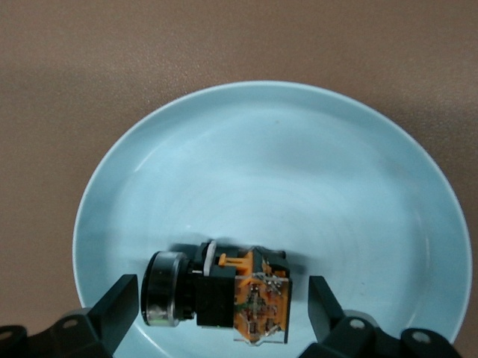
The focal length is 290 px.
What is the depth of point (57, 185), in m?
0.156
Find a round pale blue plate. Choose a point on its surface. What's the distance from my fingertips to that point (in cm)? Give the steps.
Where the fingertips would meet: at (223, 291), depth ≈ 16.4 cm
Round pale blue plate: at (293, 168), depth ≈ 13.7 cm
Ahead = object depth − fingertip depth = 13.7 − 16.4 = -2.7 cm
Right of the fingertips ≈ 3.5 cm
Down from the fingertips ≈ -6.9 cm
Distance = √(ahead² + right² + down²) = √((-2.7)² + 3.5² + (-6.9)²) = 8.2 cm
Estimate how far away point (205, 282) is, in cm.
12.7
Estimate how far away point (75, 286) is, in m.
0.171
